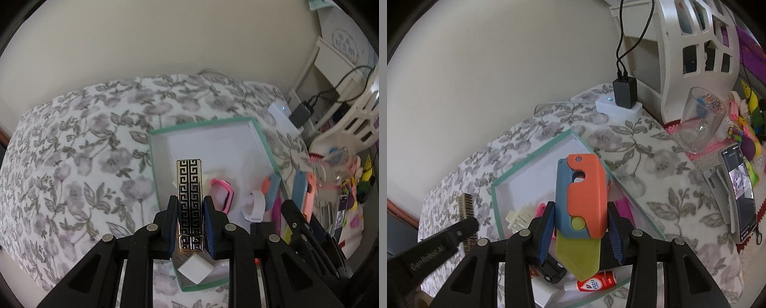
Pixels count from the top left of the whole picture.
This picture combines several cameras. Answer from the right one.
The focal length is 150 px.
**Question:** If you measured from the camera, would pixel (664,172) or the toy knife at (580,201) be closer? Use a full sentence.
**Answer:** In the comparison between pixel (664,172) and the toy knife at (580,201), the closer to the camera is the toy knife at (580,201).

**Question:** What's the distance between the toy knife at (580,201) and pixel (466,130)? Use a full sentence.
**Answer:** Measured point to point, the toy knife at (580,201) and pixel (466,130) are 58.0 centimetres apart.

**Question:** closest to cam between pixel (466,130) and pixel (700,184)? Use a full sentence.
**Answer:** Of the two, pixel (466,130) and pixel (700,184), the one nearest the camera is pixel (700,184).

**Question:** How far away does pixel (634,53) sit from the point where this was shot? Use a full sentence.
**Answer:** Relative to the camera, pixel (634,53) sits at a depth of 39.3 centimetres.

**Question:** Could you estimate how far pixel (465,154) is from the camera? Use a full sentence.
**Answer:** Along the camera's viewing axis, pixel (465,154) is 50.1 centimetres out.

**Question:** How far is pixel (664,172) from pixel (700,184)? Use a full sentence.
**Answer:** The distance separating pixel (664,172) and pixel (700,184) is roughly 7.7 centimetres.

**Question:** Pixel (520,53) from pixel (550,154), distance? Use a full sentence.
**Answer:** As the crow flies, pixel (520,53) to pixel (550,154) is 34.1 centimetres.

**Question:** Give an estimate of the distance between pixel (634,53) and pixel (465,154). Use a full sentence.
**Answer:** Pixel (465,154) lies at a distance from pixel (634,53) of about 80.6 centimetres.

